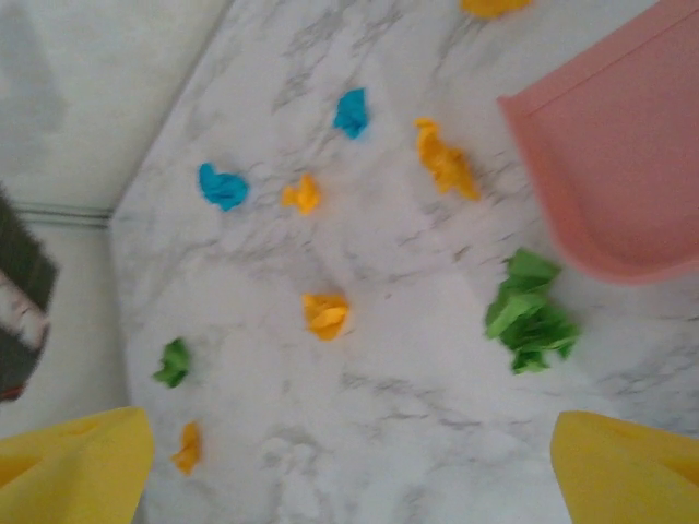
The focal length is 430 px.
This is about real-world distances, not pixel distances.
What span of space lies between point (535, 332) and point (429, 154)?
129mm

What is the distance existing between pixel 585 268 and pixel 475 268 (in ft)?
0.23

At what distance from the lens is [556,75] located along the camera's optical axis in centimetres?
23.3

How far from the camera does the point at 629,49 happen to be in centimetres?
20.8

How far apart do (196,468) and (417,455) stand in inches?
14.77

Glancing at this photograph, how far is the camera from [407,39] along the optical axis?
308 mm

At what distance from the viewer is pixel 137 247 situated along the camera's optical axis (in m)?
0.72

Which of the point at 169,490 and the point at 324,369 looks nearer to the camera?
the point at 324,369

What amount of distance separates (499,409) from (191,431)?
0.42m

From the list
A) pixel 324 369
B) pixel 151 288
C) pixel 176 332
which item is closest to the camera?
pixel 324 369

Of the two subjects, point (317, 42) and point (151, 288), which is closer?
point (317, 42)

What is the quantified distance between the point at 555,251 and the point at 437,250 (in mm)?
77

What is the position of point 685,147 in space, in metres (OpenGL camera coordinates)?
(0.152, 0.053, -0.192)

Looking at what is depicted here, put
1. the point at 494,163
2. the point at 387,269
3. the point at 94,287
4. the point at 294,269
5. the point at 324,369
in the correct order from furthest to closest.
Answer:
1. the point at 94,287
2. the point at 294,269
3. the point at 324,369
4. the point at 387,269
5. the point at 494,163

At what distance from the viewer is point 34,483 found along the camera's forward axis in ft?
0.20

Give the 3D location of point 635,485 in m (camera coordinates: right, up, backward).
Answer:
(0.044, -0.034, -0.066)

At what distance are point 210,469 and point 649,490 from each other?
1.811 ft

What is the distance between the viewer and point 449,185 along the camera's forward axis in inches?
10.55

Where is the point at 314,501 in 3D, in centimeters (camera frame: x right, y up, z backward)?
(-3.1, -21.0, -38.0)

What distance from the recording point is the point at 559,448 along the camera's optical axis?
3.36 inches

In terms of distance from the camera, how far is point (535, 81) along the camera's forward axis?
24.1 cm

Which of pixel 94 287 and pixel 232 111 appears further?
pixel 94 287

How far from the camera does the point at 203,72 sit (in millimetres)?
544
